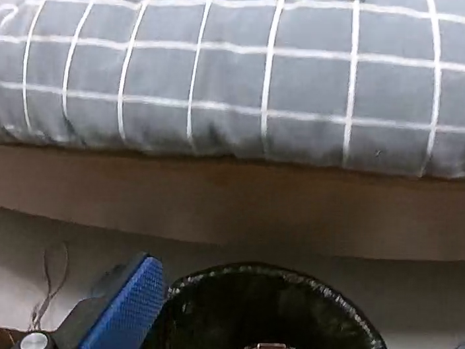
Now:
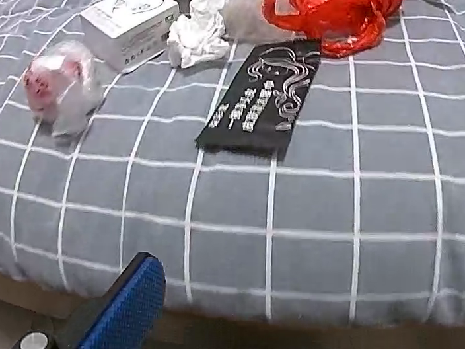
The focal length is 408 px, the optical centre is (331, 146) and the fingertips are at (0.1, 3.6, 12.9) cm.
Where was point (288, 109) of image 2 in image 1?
out of view
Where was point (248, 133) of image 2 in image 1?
out of view
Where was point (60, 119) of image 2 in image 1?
out of view
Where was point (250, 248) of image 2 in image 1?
[333, 74]
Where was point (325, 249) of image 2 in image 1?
[409, 75]
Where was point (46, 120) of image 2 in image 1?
out of view
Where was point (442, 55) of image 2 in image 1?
out of view
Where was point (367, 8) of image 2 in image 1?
out of view
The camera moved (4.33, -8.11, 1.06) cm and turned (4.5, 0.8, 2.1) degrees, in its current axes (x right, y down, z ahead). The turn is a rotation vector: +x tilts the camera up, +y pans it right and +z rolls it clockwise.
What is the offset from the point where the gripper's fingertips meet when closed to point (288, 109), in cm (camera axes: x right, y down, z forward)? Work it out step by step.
Match in image 1: out of view, so can't triangulate
Estimated depth ≈ 26.5 cm
Right of the camera = (x − centre x) × depth ÷ focal length = (288 − 331) × 26.5 ÷ 408 = -2.8 cm
Down from the camera = (y − centre y) × depth ÷ focal length = (109 − 146) × 26.5 ÷ 408 = -2.4 cm
From the fingertips = (right, down, depth) − fingertips = (-2.8, -2.4, 26.5) − (0.1, 3.6, 12.9) = (-2.9, -6.0, 13.6) cm
Between the fingers? no
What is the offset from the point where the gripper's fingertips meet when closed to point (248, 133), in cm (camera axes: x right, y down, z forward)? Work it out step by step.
Match in image 1: out of view, so can't triangulate
Estimated depth ≈ 25.0 cm
Right of the camera = (x − centre x) × depth ÷ focal length = (248 − 331) × 25.0 ÷ 408 = -5.1 cm
Down from the camera = (y − centre y) × depth ÷ focal length = (133 − 146) × 25.0 ÷ 408 = -0.8 cm
From the fingertips = (right, down, depth) − fingertips = (-5.1, -0.8, 25.0) − (0.1, 3.6, 12.9) = (-5.2, -4.4, 12.1) cm
Between the fingers? no
